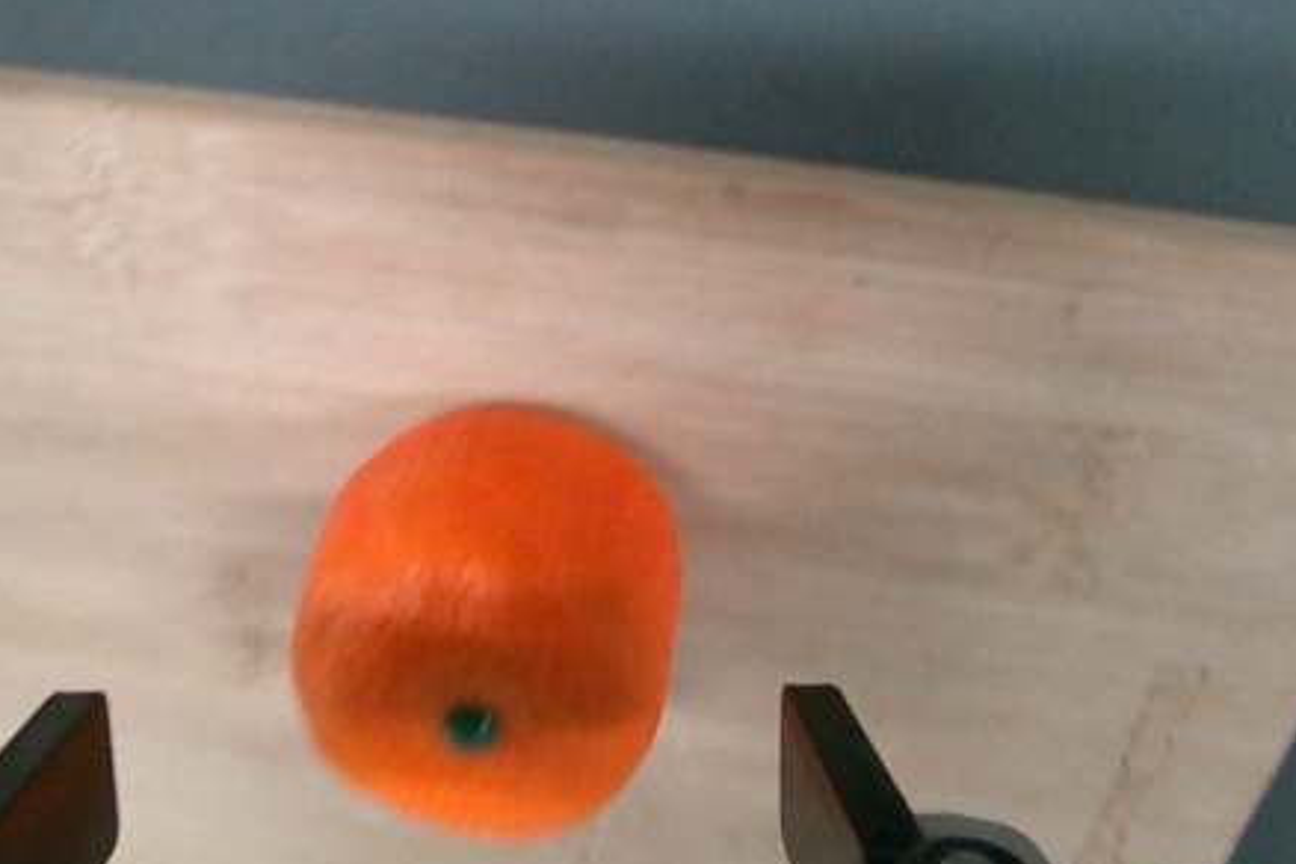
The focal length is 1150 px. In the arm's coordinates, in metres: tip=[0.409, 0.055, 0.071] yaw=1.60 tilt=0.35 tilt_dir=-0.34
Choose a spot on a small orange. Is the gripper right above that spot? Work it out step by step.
Small orange: at (486, 628)
Going straight down, the gripper lands at: (467, 700)
Gap right in the picture ≈ 0.002 m
Gap up in the picture ≈ 0.012 m
Picture right, in the arm's axes = (cos(yaw), sin(yaw)) = (cos(1.60), sin(1.60)) = (-0.029, 1.000)
Picture up, in the arm's axes = (-sin(yaw), cos(yaw)) = (-1.000, -0.029)
Move = gap right × picture right + gap up × picture up = 0.002 × (-0.029, 1.000) + 0.012 × (-1.000, -0.029) = (-0.012, 0.002) m
New position = tip + move = (0.409, 0.055) + (-0.012, 0.002) = (0.397, 0.057) m
Distance to move = √((-0.012)² + 0.002²) = 0.012 m
Lined up (within 0.02 m)? 0.012 < 0.02, so yes
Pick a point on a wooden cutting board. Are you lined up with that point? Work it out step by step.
Wooden cutting board: at (1057, 477)
Going straight down, the gripper lands at: (467, 700)
Gap right in the picture ≈ 0.099 m
Gap up in the picture ≈ 0.013 m
Picture right, in the arm's axes = (cos(yaw), sin(yaw)) = (cos(1.60), sin(1.60)) = (-0.029, 1.000)
Picture up, in the arm's axes = (-sin(yaw), cos(yaw)) = (-1.000, -0.029)
Move = gap right × picture right + gap up × picture up = 0.099 × (-0.029, 1.000) + 0.013 × (-1.000, -0.029) = (-0.016, 0.099) m
New position = tip + move = (0.409, 0.055) + (-0.016, 0.099) = (0.393, 0.154) m
Distance to move = √((-0.016)² + 0.099²) = 0.100 m
Lined up (within 0.02 m)? 0.100 ≥ 0.02, so no
